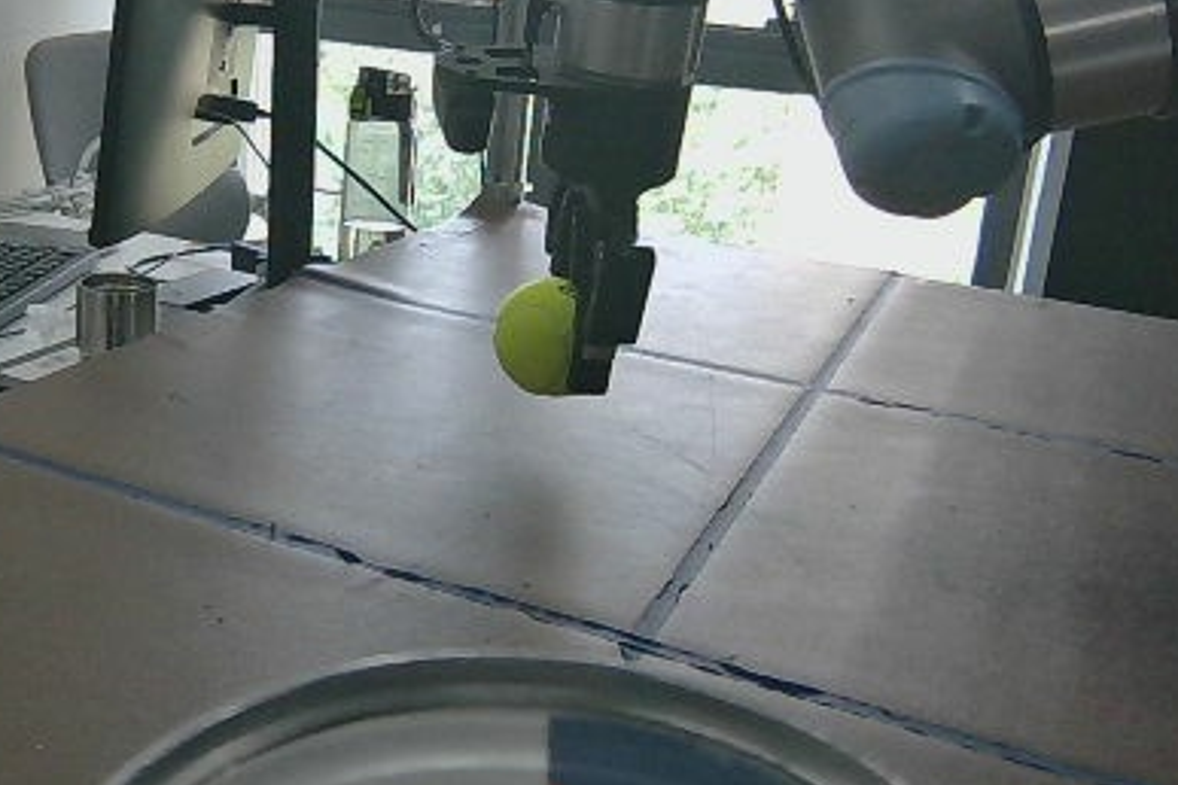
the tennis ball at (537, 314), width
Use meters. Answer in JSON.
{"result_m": 0.042}

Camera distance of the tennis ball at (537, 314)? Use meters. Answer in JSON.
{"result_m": 0.738}

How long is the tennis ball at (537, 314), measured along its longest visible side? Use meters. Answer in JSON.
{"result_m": 0.058}

